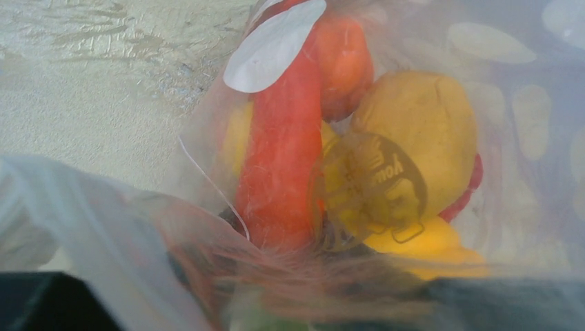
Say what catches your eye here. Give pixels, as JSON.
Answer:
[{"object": "bag", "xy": [524, 118]}]

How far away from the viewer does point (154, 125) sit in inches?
7.21

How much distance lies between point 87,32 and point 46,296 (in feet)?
0.66

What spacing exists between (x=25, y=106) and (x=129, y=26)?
7.7 centimetres

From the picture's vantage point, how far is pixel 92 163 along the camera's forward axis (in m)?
0.16

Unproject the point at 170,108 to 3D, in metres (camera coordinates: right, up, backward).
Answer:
(-0.080, 0.037, -0.190)

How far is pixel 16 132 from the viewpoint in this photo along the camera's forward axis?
0.500ft

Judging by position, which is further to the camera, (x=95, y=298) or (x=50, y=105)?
(x=50, y=105)

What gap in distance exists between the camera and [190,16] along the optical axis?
0.694ft

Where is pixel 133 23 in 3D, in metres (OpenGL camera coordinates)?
(-0.106, 0.094, -0.192)

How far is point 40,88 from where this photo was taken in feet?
0.53

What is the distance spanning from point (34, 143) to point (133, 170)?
49mm

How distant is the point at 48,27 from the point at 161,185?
11.1cm

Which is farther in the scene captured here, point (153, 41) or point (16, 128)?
point (153, 41)

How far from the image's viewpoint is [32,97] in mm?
159

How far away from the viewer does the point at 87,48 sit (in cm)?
17.6

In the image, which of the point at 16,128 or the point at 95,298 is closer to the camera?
the point at 95,298

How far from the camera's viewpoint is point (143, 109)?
183mm
